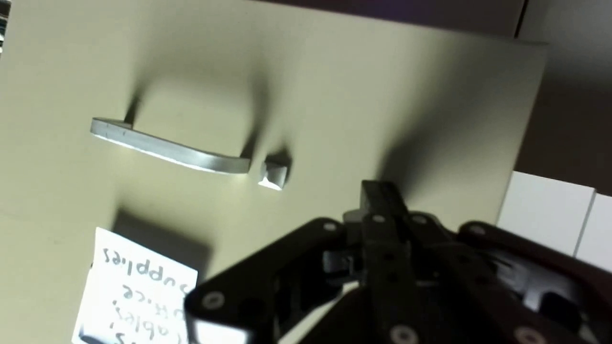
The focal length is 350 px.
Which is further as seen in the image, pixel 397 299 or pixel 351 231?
pixel 351 231

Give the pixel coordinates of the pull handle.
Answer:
(172, 149)

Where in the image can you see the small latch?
(273,175)

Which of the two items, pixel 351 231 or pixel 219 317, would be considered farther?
pixel 351 231

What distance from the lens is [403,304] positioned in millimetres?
77

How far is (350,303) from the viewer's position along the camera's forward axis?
0.292 ft

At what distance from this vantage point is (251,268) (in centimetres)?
9.8

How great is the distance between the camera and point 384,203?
141mm

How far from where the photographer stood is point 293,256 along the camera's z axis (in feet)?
0.338

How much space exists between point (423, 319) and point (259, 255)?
4.9 cm

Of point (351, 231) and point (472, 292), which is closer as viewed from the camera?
point (472, 292)

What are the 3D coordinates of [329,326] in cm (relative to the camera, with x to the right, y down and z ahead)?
(0.5, 3.6, 8.2)

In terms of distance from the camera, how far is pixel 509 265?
4.26 inches

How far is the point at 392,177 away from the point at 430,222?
2.38 inches

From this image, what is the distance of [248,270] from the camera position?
0.318ft

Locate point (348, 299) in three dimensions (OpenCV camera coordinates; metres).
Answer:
(0.011, 0.033, 0.091)

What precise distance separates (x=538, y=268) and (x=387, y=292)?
0.053 m

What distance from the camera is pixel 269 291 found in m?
0.091
